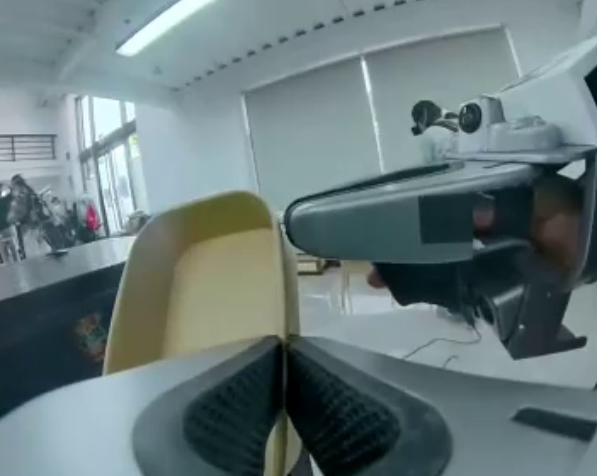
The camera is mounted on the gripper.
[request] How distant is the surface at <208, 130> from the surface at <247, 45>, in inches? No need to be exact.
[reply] approximately 56 inches
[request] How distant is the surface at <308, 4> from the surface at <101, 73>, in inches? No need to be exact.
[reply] approximately 110 inches
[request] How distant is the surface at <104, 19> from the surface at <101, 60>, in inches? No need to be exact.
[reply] approximately 38 inches
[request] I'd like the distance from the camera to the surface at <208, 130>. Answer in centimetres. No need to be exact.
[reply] approximately 363 centimetres
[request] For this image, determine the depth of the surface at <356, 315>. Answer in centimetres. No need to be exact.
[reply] approximately 203 centimetres
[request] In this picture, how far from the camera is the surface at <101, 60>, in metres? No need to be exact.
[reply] approximately 2.18 metres
